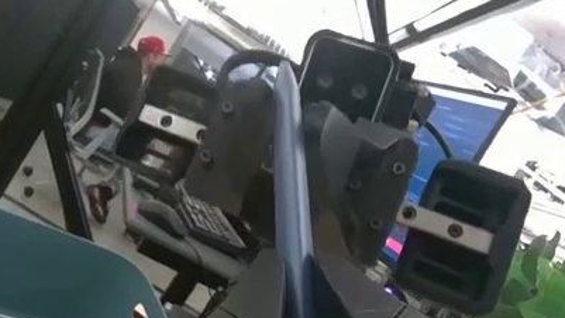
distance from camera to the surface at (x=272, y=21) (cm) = 422.8
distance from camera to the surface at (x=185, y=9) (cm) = 423.5
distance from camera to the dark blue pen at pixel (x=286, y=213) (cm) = 11.3
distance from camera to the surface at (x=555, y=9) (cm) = 357.7
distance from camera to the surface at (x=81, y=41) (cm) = 52.6
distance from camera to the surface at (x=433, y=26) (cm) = 311.6
